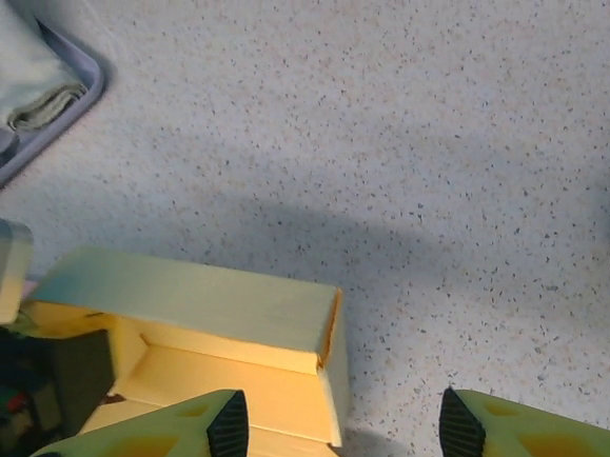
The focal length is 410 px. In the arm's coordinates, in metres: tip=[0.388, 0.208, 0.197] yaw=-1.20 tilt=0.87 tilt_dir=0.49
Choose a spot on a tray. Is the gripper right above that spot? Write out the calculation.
Tray: pixel (91, 88)
Spot straight below the gripper: (384, 425)
Error right in the picture: about -0.271 m
Error up in the picture: about 0.307 m
Picture right, in the arm's axes = (cos(yaw), sin(yaw)) = (cos(-1.20), sin(-1.20)) = (0.362, -0.932)
Picture up, in the arm's axes = (-sin(yaw), cos(yaw)) = (0.932, 0.362)
Move = error right * picture right + error up * picture up = -0.271 * (0.362, -0.932) + 0.307 * (0.932, 0.362) = (0.188, 0.364) m
Goal = tip + move = (0.388, 0.208) + (0.188, 0.364) = (0.576, 0.572) m
Length of the move = sqrt(0.188^2 + 0.364^2) = 0.410 m
Lined up (within 0.02 m)? 0.410 >= 0.02, so no
